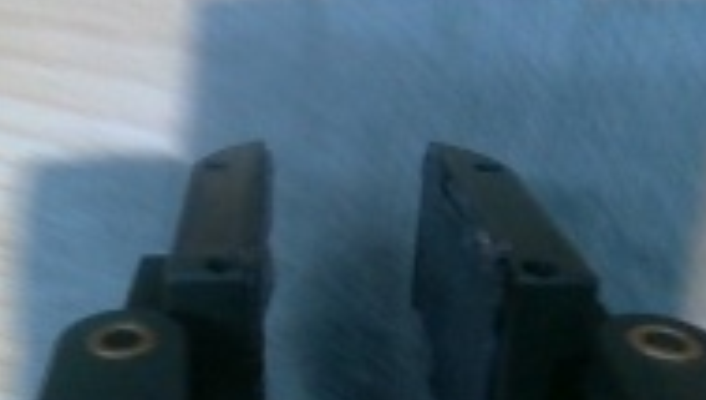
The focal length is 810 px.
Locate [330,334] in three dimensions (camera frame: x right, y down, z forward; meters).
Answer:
(-0.003, 0.019, 0.115)

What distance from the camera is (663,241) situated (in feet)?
0.409

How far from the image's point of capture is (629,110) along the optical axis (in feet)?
0.407

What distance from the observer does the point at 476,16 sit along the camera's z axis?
134 millimetres

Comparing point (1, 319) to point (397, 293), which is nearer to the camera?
point (397, 293)

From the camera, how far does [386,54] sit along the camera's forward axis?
5.34 inches

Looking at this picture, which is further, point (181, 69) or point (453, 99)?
point (181, 69)

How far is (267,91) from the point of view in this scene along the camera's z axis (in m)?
0.146

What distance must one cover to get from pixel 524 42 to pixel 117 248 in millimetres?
74

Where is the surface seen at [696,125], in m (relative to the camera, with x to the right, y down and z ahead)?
(0.053, -0.012, 0.132)

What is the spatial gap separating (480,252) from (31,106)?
0.116m

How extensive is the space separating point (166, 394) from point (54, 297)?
0.086 metres

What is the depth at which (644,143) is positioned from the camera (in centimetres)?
12.5

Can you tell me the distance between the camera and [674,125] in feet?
0.431

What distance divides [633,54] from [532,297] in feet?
0.232

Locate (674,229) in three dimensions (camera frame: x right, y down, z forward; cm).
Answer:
(4.7, 0.4, 12.6)

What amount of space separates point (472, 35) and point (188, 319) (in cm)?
7.9

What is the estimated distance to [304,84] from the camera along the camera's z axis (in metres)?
0.142

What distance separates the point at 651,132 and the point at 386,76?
1.63 inches

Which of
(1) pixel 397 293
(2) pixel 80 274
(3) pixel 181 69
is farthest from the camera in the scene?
(3) pixel 181 69

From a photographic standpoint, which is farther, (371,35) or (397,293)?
(371,35)

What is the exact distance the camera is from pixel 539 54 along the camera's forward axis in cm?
12.4

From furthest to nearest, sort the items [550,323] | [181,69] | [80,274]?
[181,69] > [80,274] > [550,323]
